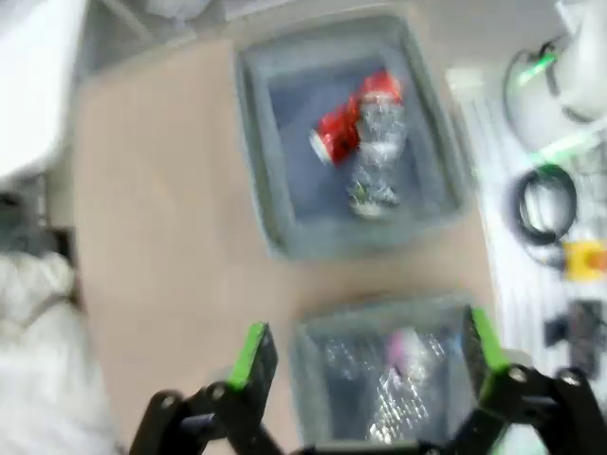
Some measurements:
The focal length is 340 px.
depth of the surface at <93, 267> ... 0.47 metres.
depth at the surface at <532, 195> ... 0.51 metres.
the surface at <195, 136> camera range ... 0.46 metres.
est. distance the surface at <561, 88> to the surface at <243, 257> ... 0.51 metres.
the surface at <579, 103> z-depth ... 0.34 metres.
